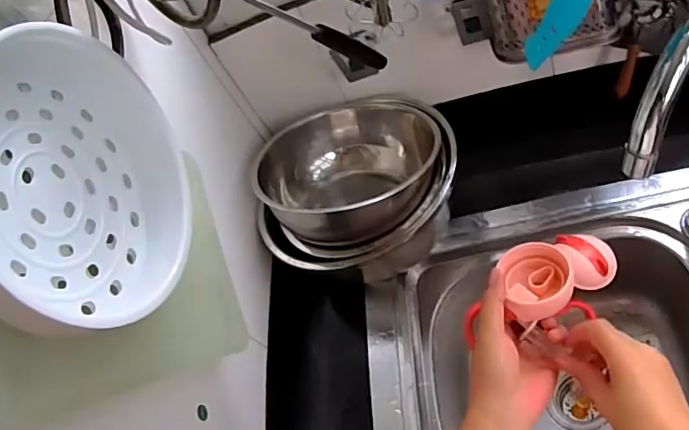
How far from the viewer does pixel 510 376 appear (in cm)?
38.4

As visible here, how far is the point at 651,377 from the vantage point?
0.332 meters

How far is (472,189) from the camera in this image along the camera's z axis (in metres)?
0.748

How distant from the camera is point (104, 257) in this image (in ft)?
1.255

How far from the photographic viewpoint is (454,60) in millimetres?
730

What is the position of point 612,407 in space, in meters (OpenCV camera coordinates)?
(0.195, 0.144, 0.348)

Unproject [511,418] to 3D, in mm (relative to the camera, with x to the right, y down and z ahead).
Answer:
(120, 153, 371)

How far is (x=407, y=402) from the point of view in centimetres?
61.6

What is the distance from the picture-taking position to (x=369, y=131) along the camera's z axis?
2.187 feet

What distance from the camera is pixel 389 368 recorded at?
0.652 m

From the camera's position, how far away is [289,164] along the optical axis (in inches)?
27.53
